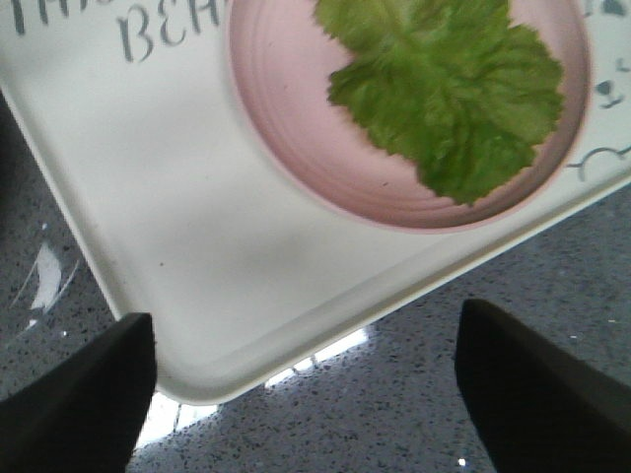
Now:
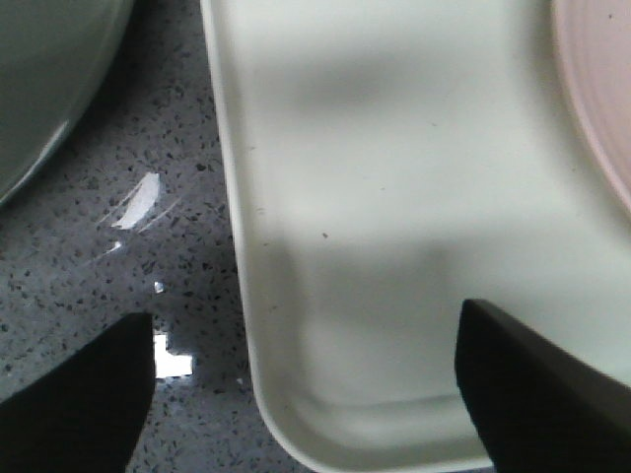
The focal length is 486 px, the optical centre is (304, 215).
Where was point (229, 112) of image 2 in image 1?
[74, 207]
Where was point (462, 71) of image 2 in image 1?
[212, 138]
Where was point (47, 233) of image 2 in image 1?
out of view
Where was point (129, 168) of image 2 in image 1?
[17, 264]
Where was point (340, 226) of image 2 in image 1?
[169, 254]
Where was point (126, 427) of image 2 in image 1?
on the gripper
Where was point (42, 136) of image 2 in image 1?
out of view
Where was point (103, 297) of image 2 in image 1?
[26, 353]
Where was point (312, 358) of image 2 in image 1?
[176, 340]
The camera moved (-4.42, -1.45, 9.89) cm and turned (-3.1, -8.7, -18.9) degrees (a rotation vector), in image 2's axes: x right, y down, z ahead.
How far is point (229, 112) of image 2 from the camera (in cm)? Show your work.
Same point in image 1: (74, 207)
Lens distortion: small
Without the rotation = (74, 207) rotated by (3.1, 8.7, 18.9) degrees = (175, 123)
Parallax in x = 175 - 229 = -54 px
Pixels from centre = 175 - 304 = -129 px
Depth = (focal length · move right - pixels from centre · move ahead) / parallax = (486 · (-4.42) - (-129) · 9.89) / (-54) = (-2148.12 - (-1275.81)) / (-54) = -872.31 / (-54) = 16.2 cm
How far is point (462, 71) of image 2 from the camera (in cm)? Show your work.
Same point in image 1: (212, 138)
Lens distortion: small
Without the rotation = (212, 138) rotated by (3.1, 8.7, 18.9) degrees = (319, 99)
Parallax in x = 319 - 462 = -143 px
Pixels from centre = 319 - 304 = 15 px
Depth = (focal length · move right - pixels from centre · move ahead) / parallax = (486 · (-4.42) - 15 · 9.89) / (-143) = (-2148.12 - 148.35) / (-143) = -2296.47 / (-143) = 16.1 cm
